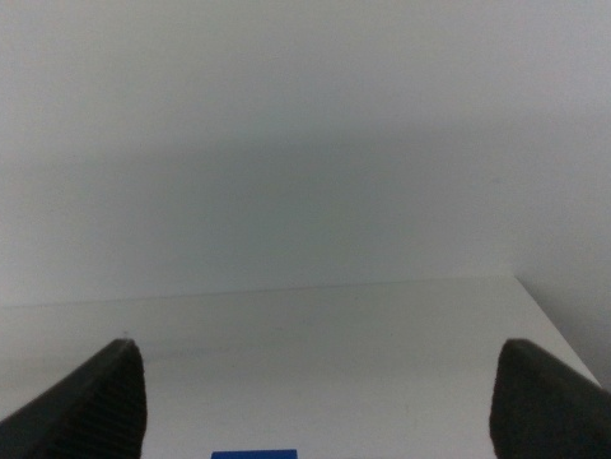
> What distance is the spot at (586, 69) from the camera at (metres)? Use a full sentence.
The spot at (586, 69) appears at a camera distance of 0.587 m.
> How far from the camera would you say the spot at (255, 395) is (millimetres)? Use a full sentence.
The spot at (255, 395) has a depth from the camera of 480 mm.
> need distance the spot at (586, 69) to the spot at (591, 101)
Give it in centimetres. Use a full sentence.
The real-world distance between the spot at (586, 69) and the spot at (591, 101) is approximately 3.3 cm.
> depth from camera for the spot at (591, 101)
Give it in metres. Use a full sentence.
Along the camera's viewing axis, the spot at (591, 101) is 0.598 m out.
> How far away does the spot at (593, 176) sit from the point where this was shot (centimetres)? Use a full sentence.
The spot at (593, 176) lies at roughly 62.3 cm from the camera.
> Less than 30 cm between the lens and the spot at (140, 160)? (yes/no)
No.
